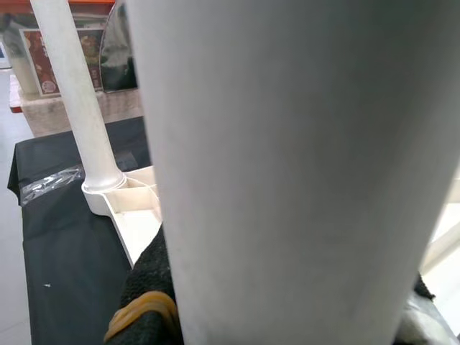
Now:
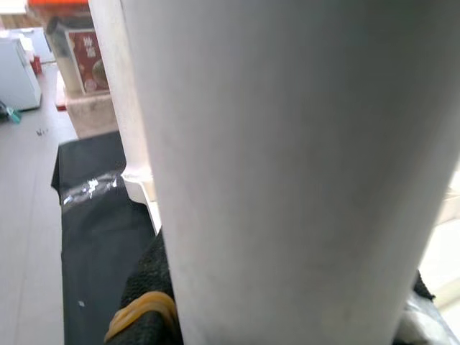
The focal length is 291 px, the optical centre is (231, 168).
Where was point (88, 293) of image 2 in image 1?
[53, 275]
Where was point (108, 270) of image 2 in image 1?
[74, 253]
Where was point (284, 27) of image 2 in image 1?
out of view
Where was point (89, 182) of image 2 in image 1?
[51, 176]
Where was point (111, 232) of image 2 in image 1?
[75, 219]
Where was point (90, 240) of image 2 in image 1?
[54, 228]
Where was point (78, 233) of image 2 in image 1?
[41, 222]
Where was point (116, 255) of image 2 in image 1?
[81, 239]
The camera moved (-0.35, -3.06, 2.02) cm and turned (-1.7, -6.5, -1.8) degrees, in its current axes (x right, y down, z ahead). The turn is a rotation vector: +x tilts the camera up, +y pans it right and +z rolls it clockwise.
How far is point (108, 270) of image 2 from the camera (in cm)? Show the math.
Same point in image 1: (74, 253)
Lens distortion: small
Without the rotation = (74, 253) rotated by (1.7, 6.5, 1.8) degrees = (113, 235)
Parallax in y = 235 - 270 = -35 px
Pixels from centre = 235 - 168 = 67 px
Depth = (focal length * move down - pixels from centre * move ahead) / parallax = (291 * (-3.06) - 67 * 2.02) / (-35) = (-890.46 - 135.34) / (-35) = -1025.8 / (-35) = 29.3 cm
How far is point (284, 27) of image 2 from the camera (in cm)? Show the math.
Same point in image 1: out of view, so can't triangulate
Estimated depth ≈ 4.2 cm
